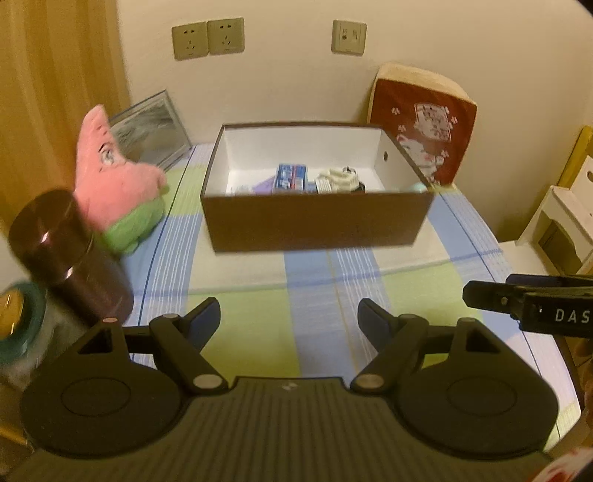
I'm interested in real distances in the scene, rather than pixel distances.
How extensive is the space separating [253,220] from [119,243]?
222 millimetres

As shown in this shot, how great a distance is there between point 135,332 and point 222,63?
0.659 meters

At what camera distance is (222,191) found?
0.513m

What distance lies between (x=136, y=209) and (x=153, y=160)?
22.8 centimetres

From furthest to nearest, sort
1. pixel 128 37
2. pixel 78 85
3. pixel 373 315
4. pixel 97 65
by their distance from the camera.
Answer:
pixel 128 37 → pixel 97 65 → pixel 78 85 → pixel 373 315

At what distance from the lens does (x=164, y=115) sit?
57.2 cm

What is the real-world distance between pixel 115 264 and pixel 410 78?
0.641 metres

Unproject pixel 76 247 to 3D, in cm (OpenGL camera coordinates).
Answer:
(-23.8, -1.3, -24.2)

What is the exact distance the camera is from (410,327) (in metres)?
0.087

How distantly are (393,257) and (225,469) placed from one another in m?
0.445

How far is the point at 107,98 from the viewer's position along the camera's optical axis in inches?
17.62

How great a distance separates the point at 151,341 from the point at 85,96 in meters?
0.524

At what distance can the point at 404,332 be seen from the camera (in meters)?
0.084

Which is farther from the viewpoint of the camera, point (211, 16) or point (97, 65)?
point (211, 16)

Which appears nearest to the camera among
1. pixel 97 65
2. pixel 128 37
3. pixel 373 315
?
pixel 373 315

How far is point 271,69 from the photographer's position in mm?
588

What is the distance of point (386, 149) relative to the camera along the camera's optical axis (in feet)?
1.771

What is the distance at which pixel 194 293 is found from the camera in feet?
1.264

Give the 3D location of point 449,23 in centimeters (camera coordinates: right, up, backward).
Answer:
(44.4, 58.7, -49.8)

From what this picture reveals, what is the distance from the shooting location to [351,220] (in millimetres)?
398

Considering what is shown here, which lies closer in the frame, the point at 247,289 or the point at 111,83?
the point at 247,289

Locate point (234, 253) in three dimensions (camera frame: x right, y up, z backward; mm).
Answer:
(-88, -29, -437)
